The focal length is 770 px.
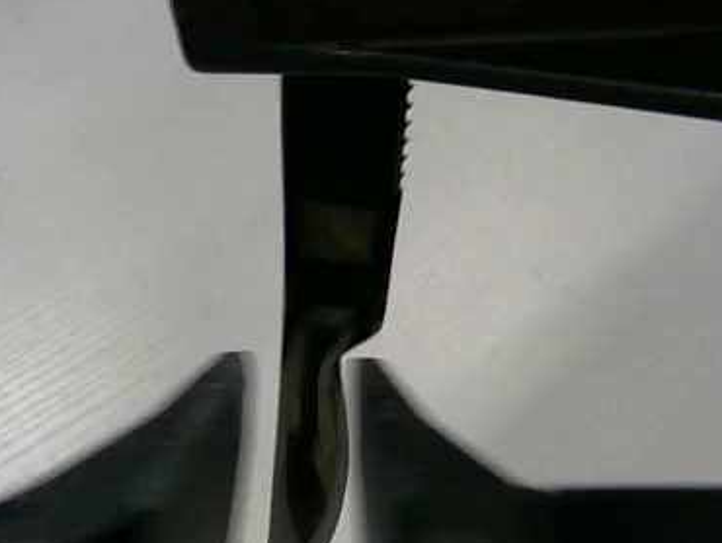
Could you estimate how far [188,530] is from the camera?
0.09 meters

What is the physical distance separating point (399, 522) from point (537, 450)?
316 millimetres

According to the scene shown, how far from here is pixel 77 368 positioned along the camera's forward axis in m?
0.34

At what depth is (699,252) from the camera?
0.42m

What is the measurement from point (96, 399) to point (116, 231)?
81 mm

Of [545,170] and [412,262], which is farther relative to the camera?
[545,170]

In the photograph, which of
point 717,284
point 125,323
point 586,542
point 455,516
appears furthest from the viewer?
point 717,284

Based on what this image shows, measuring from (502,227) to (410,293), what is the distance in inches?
2.45

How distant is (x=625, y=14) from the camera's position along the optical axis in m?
0.09

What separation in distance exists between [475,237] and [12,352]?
0.760 ft

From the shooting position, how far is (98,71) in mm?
387

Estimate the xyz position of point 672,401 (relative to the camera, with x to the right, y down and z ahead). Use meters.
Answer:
(0.157, 0.066, 0.390)

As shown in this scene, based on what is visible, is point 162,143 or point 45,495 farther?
point 162,143

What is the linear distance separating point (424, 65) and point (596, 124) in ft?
1.18

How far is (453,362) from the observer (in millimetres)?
376

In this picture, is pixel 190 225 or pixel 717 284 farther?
pixel 717 284

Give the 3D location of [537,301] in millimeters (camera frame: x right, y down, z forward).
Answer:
(89, 16, 392)

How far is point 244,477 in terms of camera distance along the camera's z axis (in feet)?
1.13

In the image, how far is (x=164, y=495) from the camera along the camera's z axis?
0.261 feet

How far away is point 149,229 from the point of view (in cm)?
36.9

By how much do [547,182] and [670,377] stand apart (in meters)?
0.12

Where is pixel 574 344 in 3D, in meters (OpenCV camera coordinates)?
(0.108, 0.037, 0.390)

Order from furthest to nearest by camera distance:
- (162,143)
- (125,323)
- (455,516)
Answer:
(162,143) → (125,323) → (455,516)
